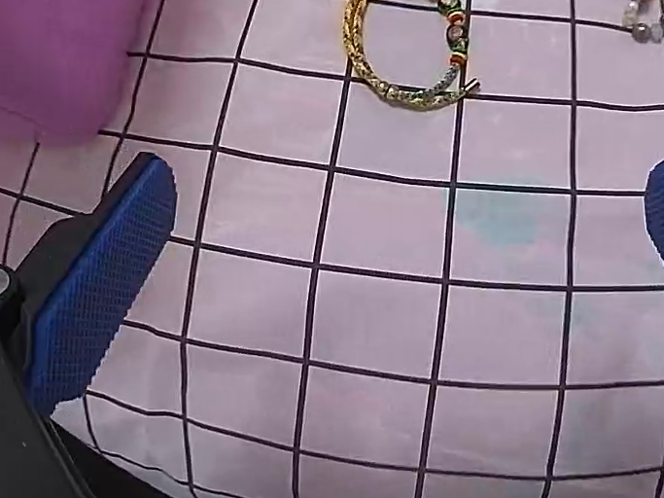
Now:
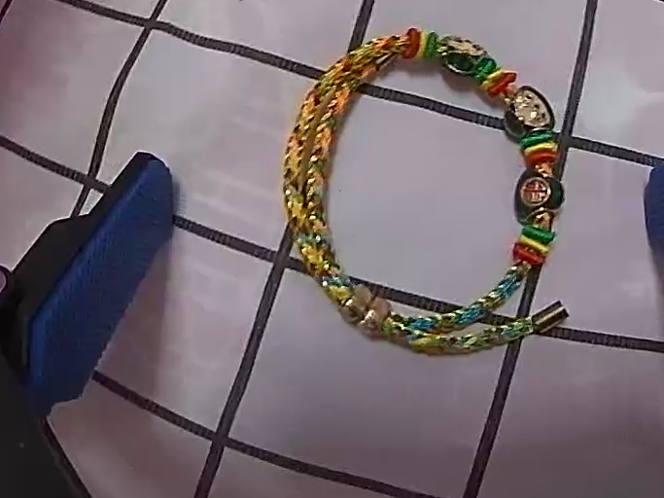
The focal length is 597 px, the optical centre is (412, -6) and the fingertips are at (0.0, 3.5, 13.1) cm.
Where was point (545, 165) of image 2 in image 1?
[458, 21]
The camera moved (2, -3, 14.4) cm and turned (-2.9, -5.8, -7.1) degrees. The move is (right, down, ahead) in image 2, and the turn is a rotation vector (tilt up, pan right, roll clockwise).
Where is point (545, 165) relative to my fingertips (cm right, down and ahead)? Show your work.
In image 1: (458, 21)
Lens distortion: small
Without the rotation = (458, 21) rotated by (2.9, 5.8, 7.1) degrees = (517, 0)
Disparity in y = 0 - 165 = -165 px
Pixels from centre = 0 - (-6) = 6 px
Depth = (focal length * move down - pixels from centre * move ahead) / disparity = (597 * (-3) - 6 * 14.4) / (-165) = (-1791 - 86.4) / (-165) = -1877.4 / (-165) = 11.4 cm
Right of the camera: about 2.7 cm
Down from the camera: about 3.4 cm
Offset = (right, down, depth) - fingertips = (2.7, 3.4, 11.4) - (0.0, 3.5, 13.1) = (2.7, -0.1, -1.7) cm
Between the fingers? maybe
